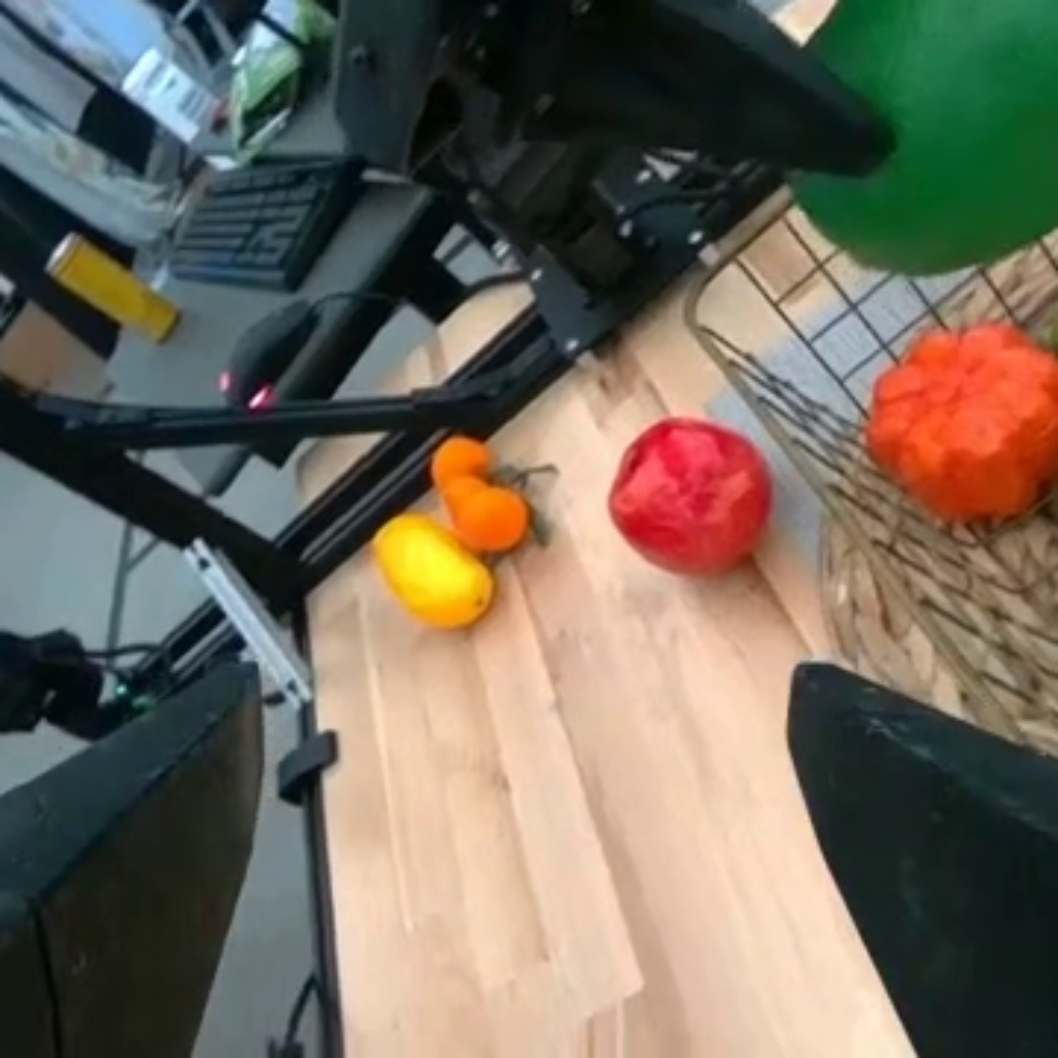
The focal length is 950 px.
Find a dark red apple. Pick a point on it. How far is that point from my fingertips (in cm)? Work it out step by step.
Where the fingertips would meet: pixel (543, 700), depth ≈ 10.9 cm
Dark red apple: pixel (689, 498), depth ≈ 46.5 cm
Ahead = object depth - fingertip depth = 46.5 - 10.9 = 35.6 cm
Right of the fingertips ≈ 10.6 cm
Down from the fingertips ≈ -3.8 cm
Total distance = sqrt(ahead^2 + right^2 + down^2) = sqrt(35.6^2 + 10.6^2 + (-3.8)^2) = 37.3 cm
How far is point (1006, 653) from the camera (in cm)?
37.6
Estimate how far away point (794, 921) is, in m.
0.395
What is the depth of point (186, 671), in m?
0.860
